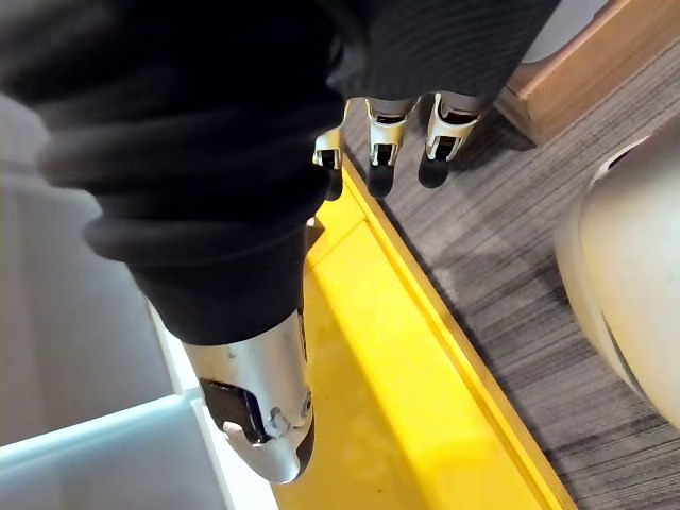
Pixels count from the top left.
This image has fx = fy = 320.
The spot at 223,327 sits 61 millimetres from the camera.
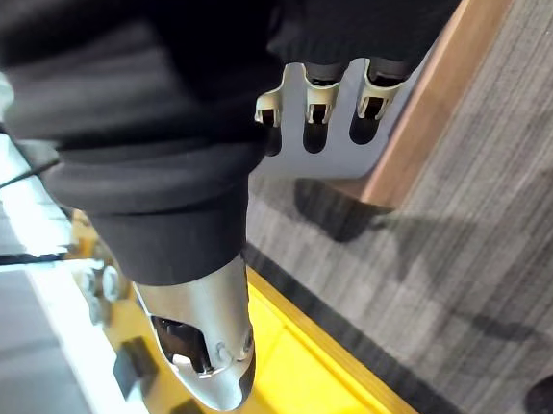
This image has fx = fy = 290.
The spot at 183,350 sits 72 millimetres from the camera.
